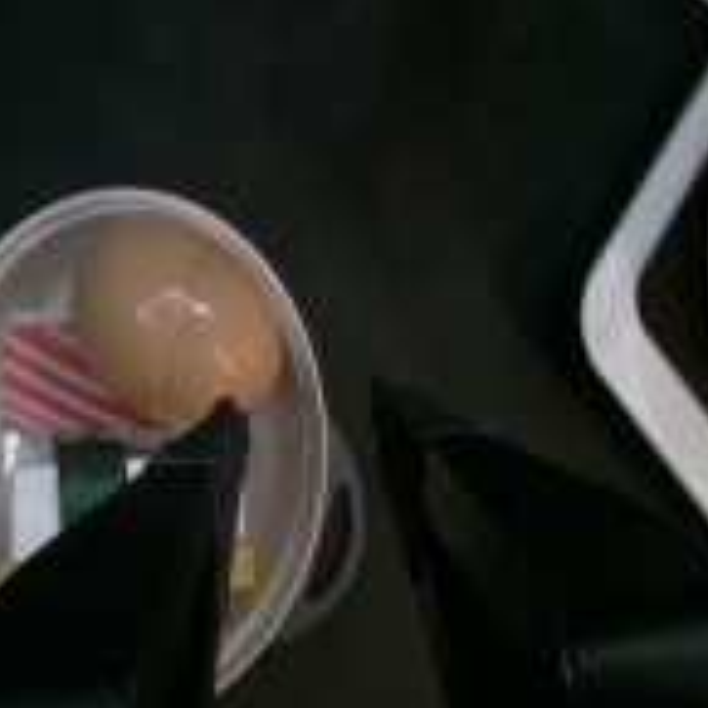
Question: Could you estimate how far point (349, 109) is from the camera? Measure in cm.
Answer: 26.7

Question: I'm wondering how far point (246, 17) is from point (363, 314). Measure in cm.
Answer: 8.8

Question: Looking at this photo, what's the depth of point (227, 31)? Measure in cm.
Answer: 25.7

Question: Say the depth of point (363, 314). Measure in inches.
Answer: 10.6

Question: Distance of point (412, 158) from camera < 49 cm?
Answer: yes

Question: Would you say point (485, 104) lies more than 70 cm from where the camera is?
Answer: no

